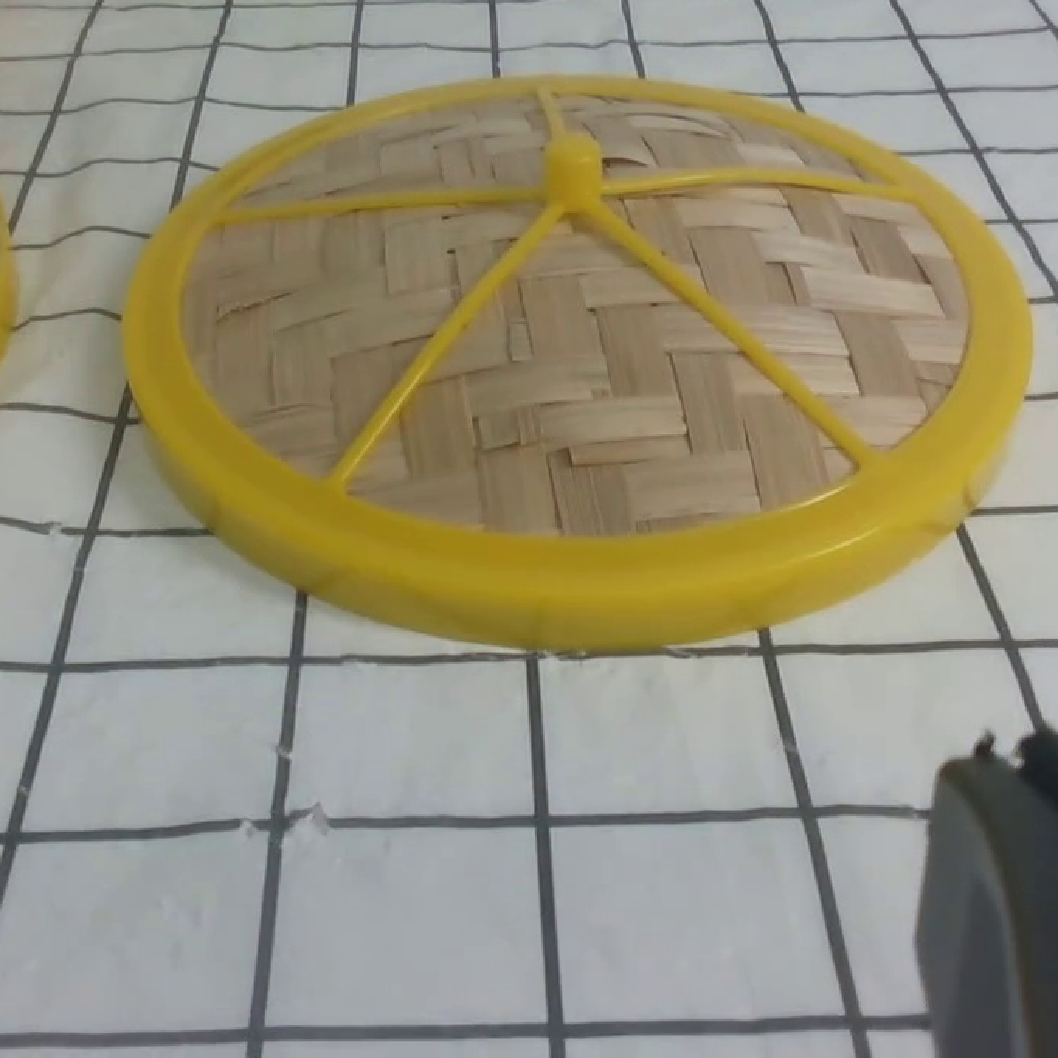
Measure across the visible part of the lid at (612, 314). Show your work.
Physical span ≈ 18.8 cm
Endpoints: (182, 314), (970, 314)
Span in the image = 970 - 182 = 788 px
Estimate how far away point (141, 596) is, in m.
0.30
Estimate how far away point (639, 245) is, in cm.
32.7
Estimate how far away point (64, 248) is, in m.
0.40
